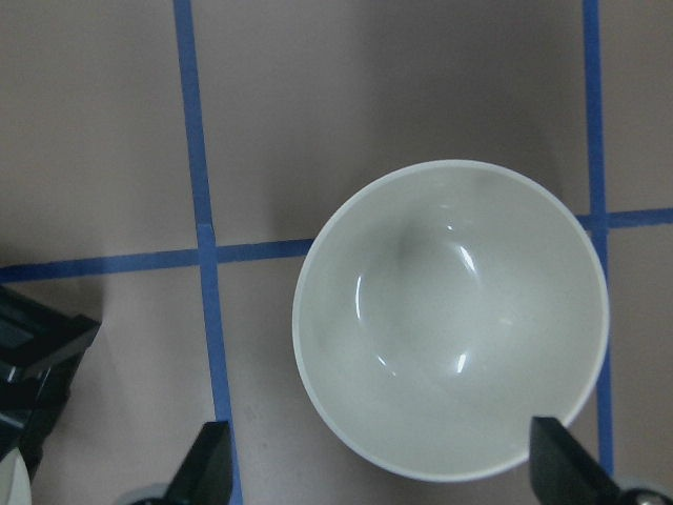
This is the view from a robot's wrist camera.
Find the distance between the spot at [596, 177] and the camera.
Answer:
0.276 meters.
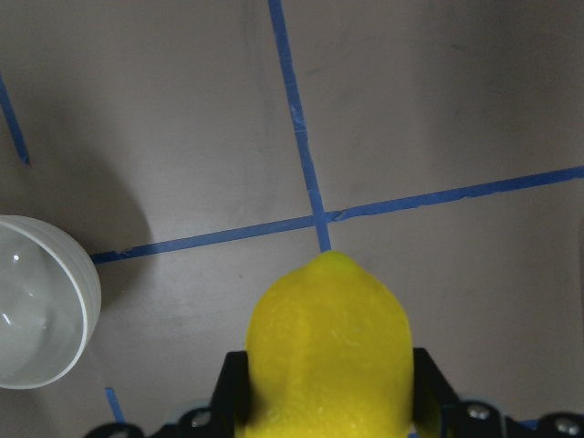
Find the distance between the spot at [381, 41] and the camera.
Answer:
0.320 meters.
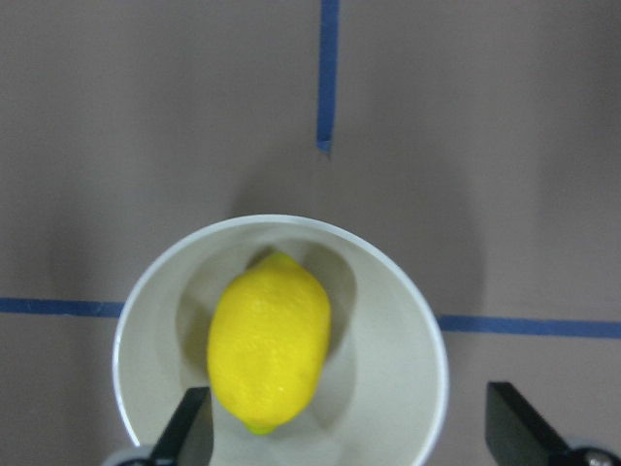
Find the distance between the spot at [430, 228] and the camera.
Answer:
0.246 meters.
